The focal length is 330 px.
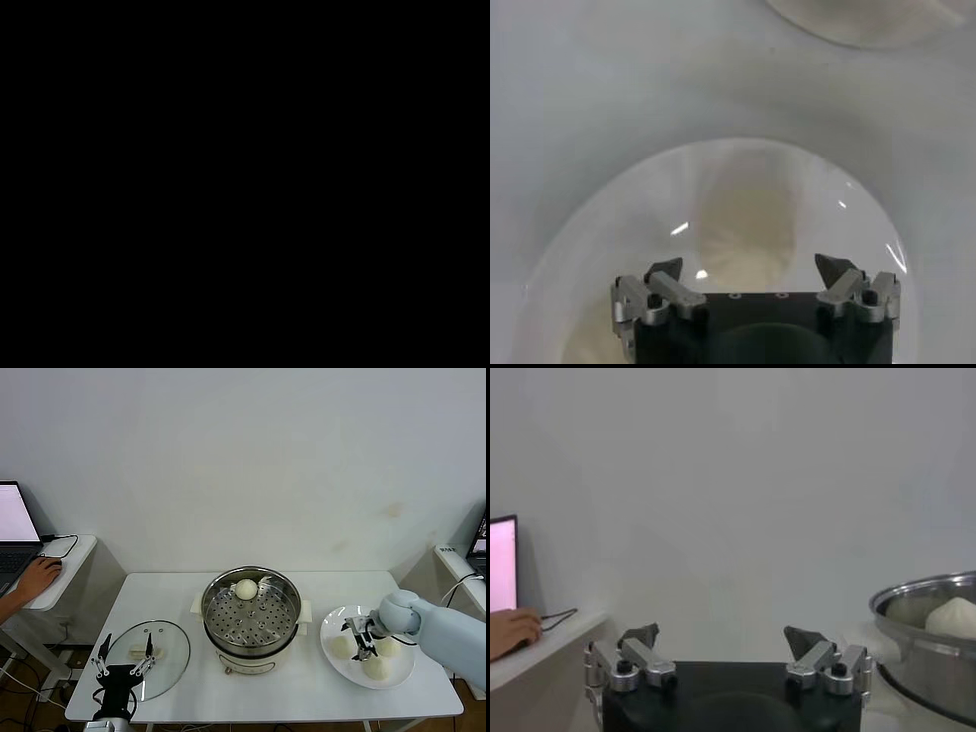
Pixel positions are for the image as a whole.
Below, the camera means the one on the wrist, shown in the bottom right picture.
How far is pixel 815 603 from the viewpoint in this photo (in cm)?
66.9

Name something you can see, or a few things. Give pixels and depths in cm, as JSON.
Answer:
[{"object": "steamer", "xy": [955, 650], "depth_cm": 27.2}]

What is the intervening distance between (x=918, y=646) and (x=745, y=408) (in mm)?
514

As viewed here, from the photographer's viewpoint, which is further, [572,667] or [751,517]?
[572,667]

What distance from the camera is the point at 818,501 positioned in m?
0.645

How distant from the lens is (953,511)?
62.2 cm

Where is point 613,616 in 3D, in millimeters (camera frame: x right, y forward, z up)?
(-270, 714, -148)

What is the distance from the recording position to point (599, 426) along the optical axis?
670 millimetres

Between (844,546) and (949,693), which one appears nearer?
(949,693)

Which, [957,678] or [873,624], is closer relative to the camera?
[957,678]

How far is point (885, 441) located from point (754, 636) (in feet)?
1.495

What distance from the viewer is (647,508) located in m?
0.679

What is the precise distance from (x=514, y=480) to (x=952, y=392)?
0.899 m

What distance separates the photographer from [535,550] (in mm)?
714

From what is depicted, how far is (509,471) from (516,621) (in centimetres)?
39.8

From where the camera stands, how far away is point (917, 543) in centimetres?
63.6

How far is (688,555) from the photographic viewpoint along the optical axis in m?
0.682

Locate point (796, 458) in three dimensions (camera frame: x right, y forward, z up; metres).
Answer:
(0.121, 0.639, 0.177)
